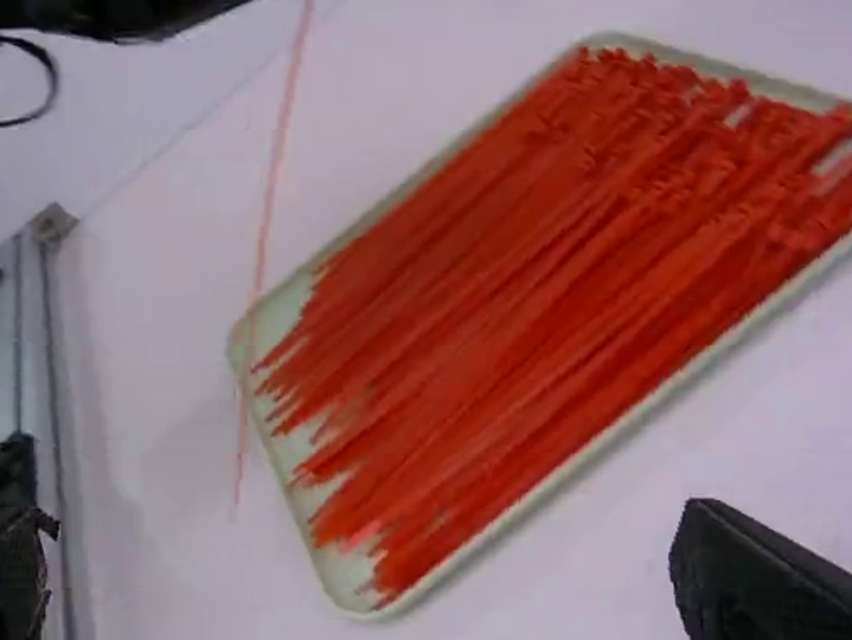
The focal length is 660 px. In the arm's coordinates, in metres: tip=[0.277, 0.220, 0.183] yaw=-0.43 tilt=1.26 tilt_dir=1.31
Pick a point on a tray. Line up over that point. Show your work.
Tray: pixel (344, 573)
Going straight down, the gripper lands: below the image
Gap right in the image: about -0.131 m
Gap up in the image: about 0.093 m
Image right, in the arm's axes = (cos(yaw), sin(yaw)) = (cos(-0.43), sin(-0.43)) = (0.909, -0.417)
Image up, in the arm's axes = (-sin(yaw), cos(yaw)) = (0.417, 0.909)
Move = gap right * image right + gap up * image up = -0.131 * (0.909, -0.417) + 0.093 * (0.417, 0.909) = (-0.080, 0.139) m
New position = tip + move = (0.277, 0.220) + (-0.080, 0.139) = (0.197, 0.359) m
Length of the move = sqrt((-0.080)^2 + 0.139^2) = 0.160 m
Already lined up (within 0.02 m)? 0.160 >= 0.02, so no
